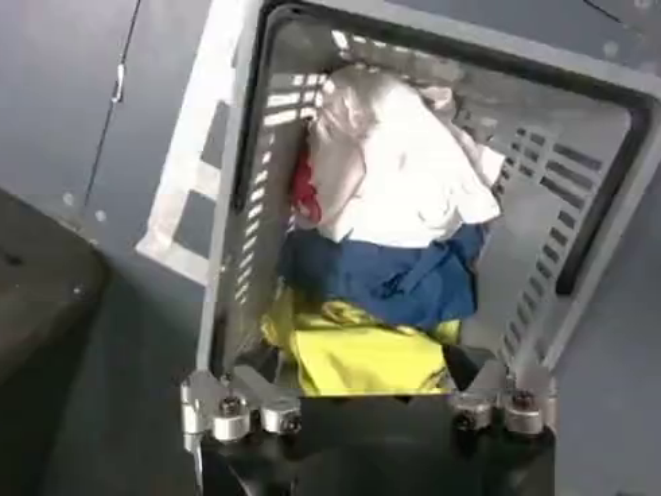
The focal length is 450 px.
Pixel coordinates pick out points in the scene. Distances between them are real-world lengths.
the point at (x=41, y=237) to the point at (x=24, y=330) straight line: 130 millimeters
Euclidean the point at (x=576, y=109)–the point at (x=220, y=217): 282 millimeters
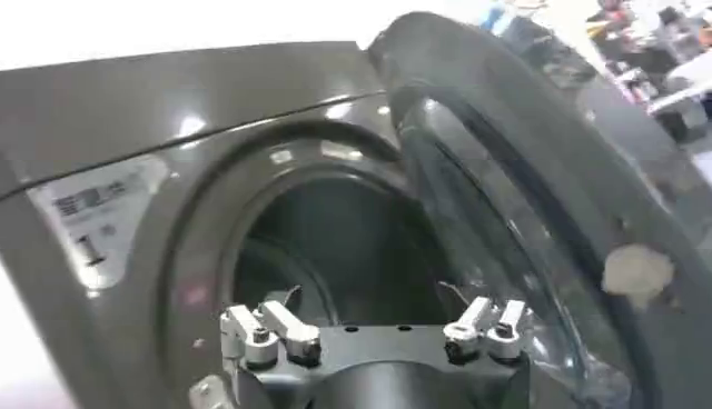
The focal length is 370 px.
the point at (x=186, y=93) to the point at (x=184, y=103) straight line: 17 millimeters
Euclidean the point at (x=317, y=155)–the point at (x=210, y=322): 296 millimeters
